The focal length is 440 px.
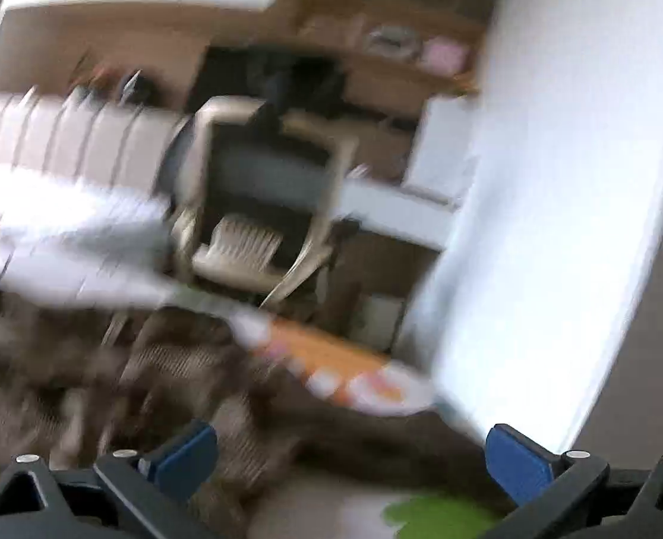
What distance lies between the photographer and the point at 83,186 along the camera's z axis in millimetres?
1524

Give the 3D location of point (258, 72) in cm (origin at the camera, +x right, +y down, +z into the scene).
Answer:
(-20.8, -56.2, 115.1)

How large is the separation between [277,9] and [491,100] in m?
0.911

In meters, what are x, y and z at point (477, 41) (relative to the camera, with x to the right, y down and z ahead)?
(0.650, -1.085, 1.784)

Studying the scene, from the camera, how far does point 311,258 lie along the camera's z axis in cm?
123.4

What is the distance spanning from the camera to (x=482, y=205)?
1.313 m

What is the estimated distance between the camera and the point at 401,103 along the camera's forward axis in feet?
6.500

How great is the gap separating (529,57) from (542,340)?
927 millimetres

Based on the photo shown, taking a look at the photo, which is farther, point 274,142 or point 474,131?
point 474,131

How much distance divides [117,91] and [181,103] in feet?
1.101

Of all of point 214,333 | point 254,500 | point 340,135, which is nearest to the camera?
point 254,500

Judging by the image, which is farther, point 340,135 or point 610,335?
point 340,135

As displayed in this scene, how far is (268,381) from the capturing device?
1.264 ft

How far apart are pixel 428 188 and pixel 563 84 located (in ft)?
2.840

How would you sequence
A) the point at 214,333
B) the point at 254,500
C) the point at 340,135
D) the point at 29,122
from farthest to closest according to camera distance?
the point at 29,122 > the point at 340,135 > the point at 214,333 > the point at 254,500

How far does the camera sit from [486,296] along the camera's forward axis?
1.088m

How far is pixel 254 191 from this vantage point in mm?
1252

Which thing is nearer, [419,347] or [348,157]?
[348,157]

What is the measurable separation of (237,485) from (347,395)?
206mm

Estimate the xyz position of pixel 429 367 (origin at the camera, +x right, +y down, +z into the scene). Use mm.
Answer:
(326, 323, 1418)

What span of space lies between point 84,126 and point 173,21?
0.676 meters

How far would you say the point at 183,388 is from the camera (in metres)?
0.330

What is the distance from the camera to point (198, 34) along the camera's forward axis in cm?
191.1
